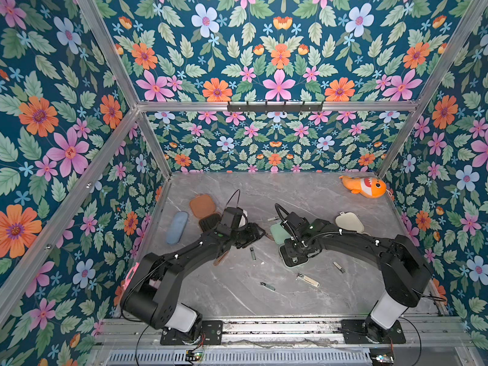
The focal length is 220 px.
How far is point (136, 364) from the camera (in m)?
0.70
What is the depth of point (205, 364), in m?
0.70
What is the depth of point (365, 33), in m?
0.76
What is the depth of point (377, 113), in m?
0.99
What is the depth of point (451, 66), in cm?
81.1
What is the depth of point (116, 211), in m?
0.87
